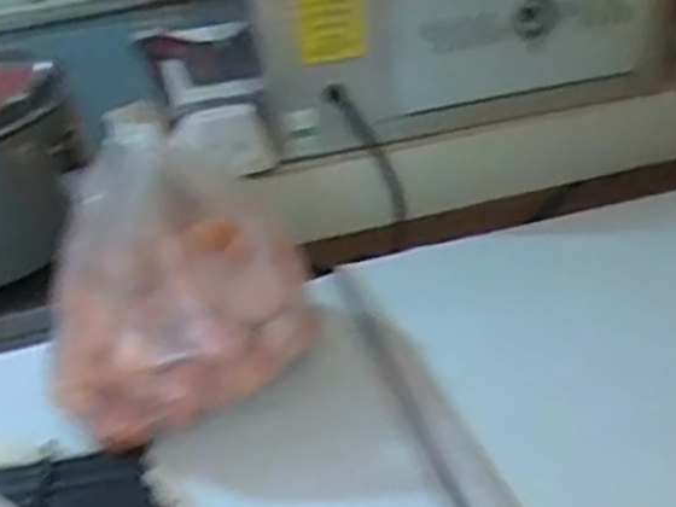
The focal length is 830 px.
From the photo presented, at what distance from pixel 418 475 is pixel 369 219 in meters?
0.511

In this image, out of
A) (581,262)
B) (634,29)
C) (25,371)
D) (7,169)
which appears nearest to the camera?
(25,371)

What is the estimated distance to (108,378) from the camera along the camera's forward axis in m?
0.749

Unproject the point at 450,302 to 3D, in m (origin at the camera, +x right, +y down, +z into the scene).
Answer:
(0.143, 0.062, 1.051)

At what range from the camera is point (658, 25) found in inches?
44.86

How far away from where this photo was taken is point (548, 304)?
1.035 meters

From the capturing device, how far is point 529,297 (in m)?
1.033

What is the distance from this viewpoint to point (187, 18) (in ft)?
5.492

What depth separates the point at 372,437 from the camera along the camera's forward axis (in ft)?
2.540

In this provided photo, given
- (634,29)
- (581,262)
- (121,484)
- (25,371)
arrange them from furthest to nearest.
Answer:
(634,29), (581,262), (25,371), (121,484)

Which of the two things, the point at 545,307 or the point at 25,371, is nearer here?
the point at 25,371

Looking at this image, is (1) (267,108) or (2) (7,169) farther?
(2) (7,169)

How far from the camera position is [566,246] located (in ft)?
3.236

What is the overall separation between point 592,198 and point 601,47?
0.218m

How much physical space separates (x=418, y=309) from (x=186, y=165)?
16.87 inches

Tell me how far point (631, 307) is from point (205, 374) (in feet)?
1.765

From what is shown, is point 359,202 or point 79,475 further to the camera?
point 359,202

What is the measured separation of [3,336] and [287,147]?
59.2cm

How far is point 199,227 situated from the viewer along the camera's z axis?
716 millimetres

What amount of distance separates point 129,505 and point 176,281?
0.193 meters

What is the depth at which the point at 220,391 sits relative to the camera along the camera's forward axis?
30.65 inches

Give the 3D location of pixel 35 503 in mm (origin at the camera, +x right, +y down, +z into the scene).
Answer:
(-259, 215, 723)

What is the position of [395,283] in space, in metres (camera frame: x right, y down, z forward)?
(0.071, 0.037, 1.031)
